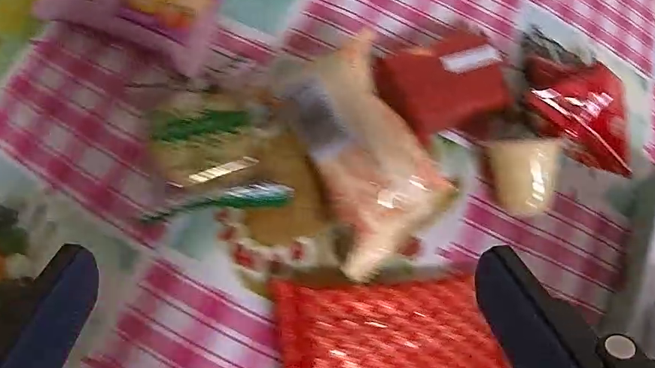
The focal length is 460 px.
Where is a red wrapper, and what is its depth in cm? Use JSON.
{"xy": [412, 337], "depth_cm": 18.0}
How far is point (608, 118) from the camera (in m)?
0.191
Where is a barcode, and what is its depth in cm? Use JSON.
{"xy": [316, 123], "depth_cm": 19.4}
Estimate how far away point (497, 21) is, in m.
0.269
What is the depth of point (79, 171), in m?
0.212
